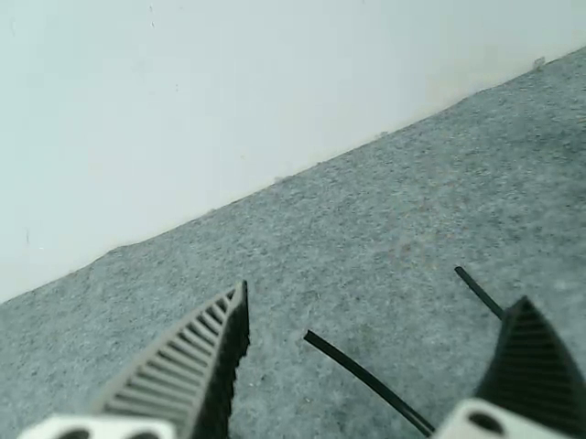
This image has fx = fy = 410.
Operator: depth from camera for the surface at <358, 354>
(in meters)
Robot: Its depth is about 0.225 m.
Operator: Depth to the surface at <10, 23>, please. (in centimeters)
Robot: The camera is 31.6 cm from the surface at <10, 23>.
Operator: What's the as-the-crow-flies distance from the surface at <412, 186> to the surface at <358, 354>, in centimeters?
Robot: Roughly 14.6 cm in a straight line.
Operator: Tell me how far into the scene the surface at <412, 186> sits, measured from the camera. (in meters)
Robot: That's 0.316 m.
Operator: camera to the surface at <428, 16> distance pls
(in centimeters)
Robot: Depth: 39.5 cm.
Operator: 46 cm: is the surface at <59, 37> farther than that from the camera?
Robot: No.
